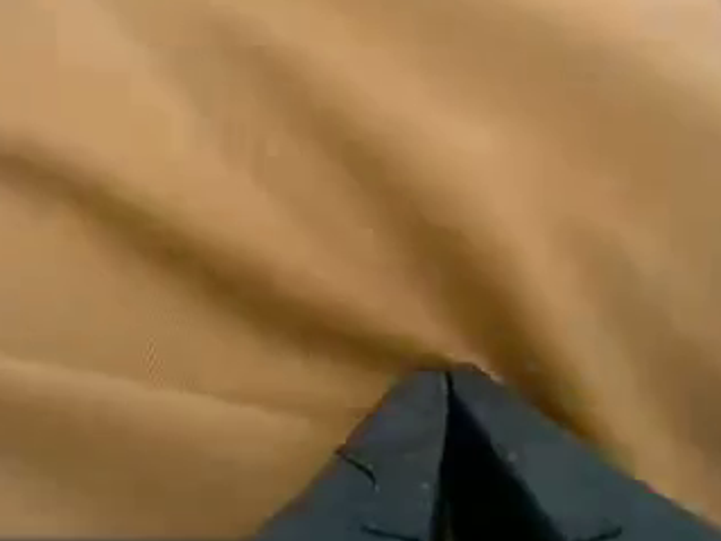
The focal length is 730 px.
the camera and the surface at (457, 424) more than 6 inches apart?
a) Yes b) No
b
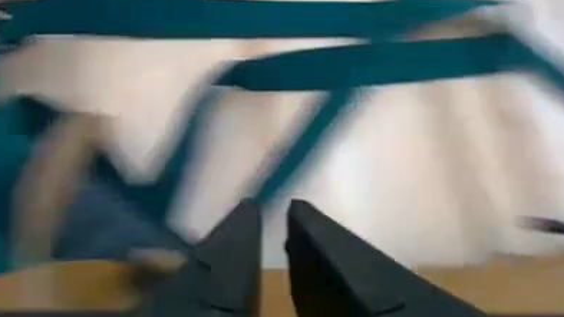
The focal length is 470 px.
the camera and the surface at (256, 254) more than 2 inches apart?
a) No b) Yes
b
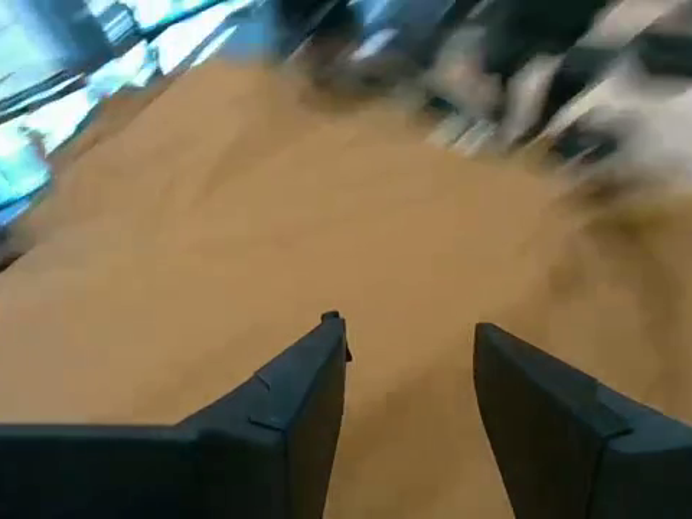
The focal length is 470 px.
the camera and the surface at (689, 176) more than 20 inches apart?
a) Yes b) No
b
